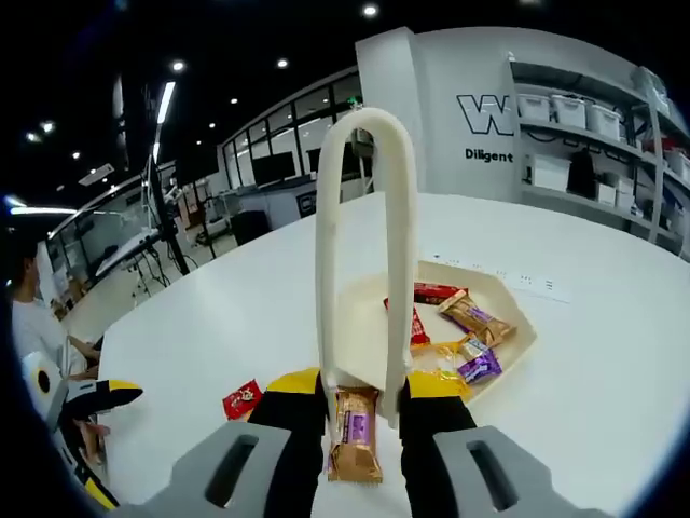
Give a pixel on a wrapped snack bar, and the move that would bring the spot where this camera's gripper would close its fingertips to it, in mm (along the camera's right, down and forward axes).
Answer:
(355, 434), offset (-13, 61, 4)

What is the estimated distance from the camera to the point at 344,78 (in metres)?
2.68

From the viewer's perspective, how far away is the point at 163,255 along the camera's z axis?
2857 millimetres

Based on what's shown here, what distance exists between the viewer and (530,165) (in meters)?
1.41

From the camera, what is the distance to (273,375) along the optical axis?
204 millimetres

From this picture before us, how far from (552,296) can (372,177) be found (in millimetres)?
2556

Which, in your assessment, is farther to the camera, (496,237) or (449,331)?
(496,237)

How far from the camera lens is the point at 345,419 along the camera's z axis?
142mm

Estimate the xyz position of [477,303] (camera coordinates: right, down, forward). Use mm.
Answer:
(147, 41, 250)

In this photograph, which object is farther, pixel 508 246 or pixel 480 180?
pixel 480 180

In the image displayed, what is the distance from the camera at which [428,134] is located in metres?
2.07

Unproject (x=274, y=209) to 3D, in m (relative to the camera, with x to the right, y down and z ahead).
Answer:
(-0.874, -0.636, 2.236)

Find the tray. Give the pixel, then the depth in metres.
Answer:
[515, 343], 0.176 metres

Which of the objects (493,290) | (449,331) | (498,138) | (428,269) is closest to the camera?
(449,331)

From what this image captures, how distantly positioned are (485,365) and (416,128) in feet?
8.00

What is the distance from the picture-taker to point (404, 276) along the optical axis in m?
0.07

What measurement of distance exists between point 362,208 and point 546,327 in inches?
26.04

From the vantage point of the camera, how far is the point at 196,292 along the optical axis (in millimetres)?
384

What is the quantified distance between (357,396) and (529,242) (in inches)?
18.54
